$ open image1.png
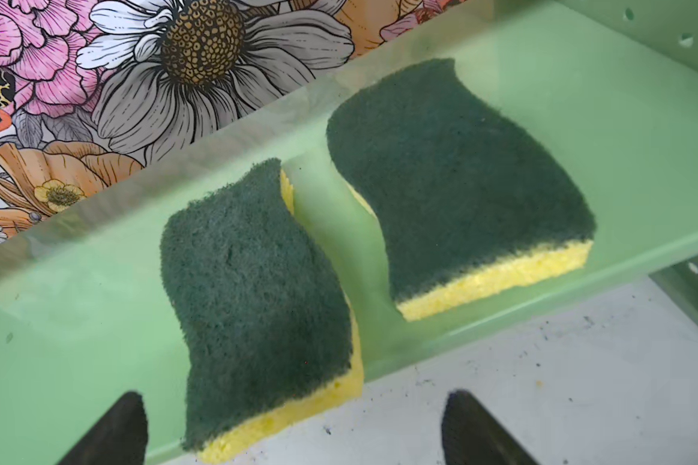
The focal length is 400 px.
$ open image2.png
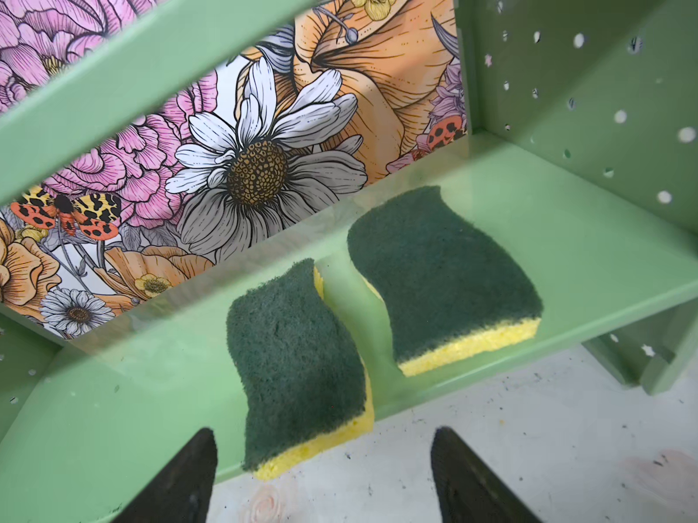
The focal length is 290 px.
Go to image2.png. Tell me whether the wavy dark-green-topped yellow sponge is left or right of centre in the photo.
Right.
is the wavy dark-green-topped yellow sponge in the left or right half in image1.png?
Right.
